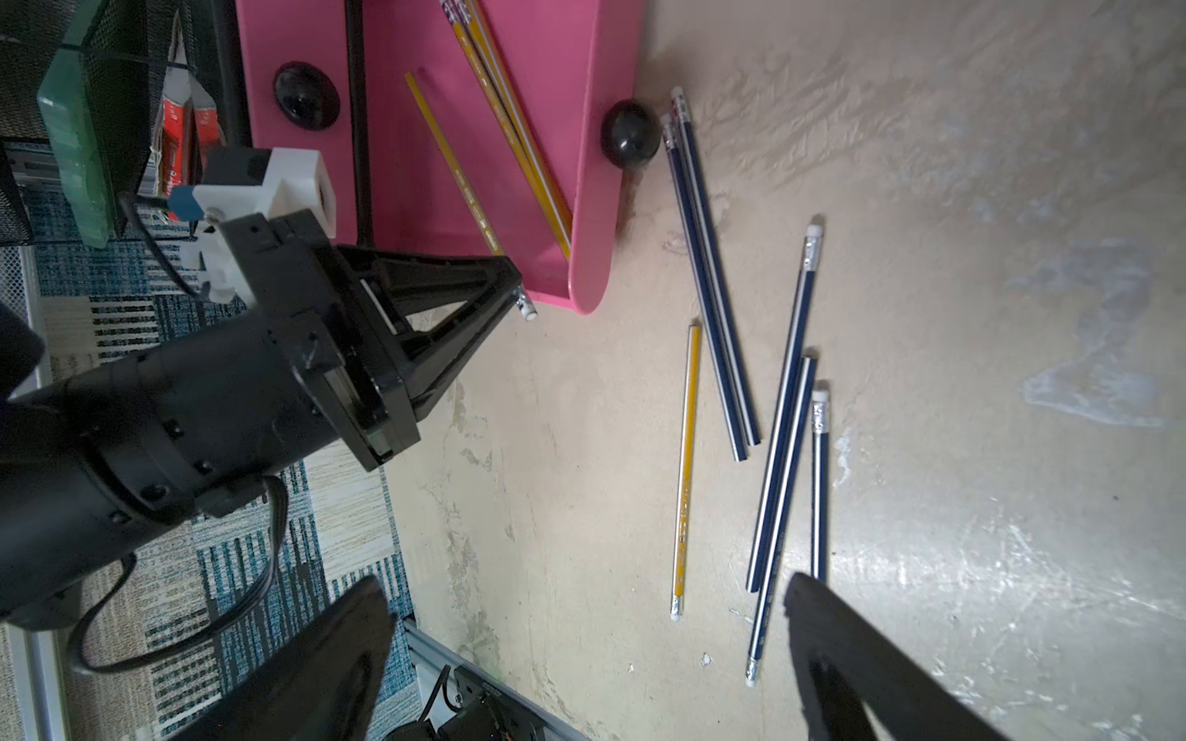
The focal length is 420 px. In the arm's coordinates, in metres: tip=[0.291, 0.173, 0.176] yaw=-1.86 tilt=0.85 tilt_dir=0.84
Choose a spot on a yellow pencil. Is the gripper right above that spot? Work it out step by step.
Yellow pencil: pixel (693, 330)
Where the gripper would land: (823, 445)
Error right in the picture ≈ -0.072 m
Error up in the picture ≈ 0.050 m
Picture right, in the arm's axes = (cos(yaw), sin(yaw)) = (cos(-1.86), sin(-1.86)) = (-0.285, -0.958)
Picture up, in the arm's axes = (-sin(yaw), cos(yaw)) = (0.958, -0.285)
Move = error right × picture right + error up × picture up = -0.072 × (-0.285, -0.958) + 0.050 × (0.958, -0.285) = (0.068, 0.055) m
New position = tip + move = (0.291, 0.173) + (0.068, 0.055) = (0.359, 0.228) m
Distance to move = √(0.068² + 0.055²) = 0.087 m
Lined up (within 0.02 m)? 0.087 ≥ 0.02, so no
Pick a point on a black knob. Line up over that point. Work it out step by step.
Black knob: pixel (306, 94)
Where the gripper would land: (823, 445)
Error right in the picture ≈ -0.212 m
Error up in the picture ≈ 0.166 m
Picture right, in the arm's axes = (cos(yaw), sin(yaw)) = (cos(-1.86), sin(-1.86)) = (-0.285, -0.958)
Picture up, in the arm's axes = (-sin(yaw), cos(yaw)) = (0.958, -0.285)
Move = error right × picture right + error up × picture up = -0.212 × (-0.285, -0.958) + 0.166 × (0.958, -0.285) = (0.219, 0.156) m
New position = tip + move = (0.291, 0.173) + (0.219, 0.156) = (0.510, 0.329) m
Distance to move = √(0.219² + 0.156²) = 0.269 m
Lined up to begin with (within 0.02 m)? 0.269 ≥ 0.02, so no
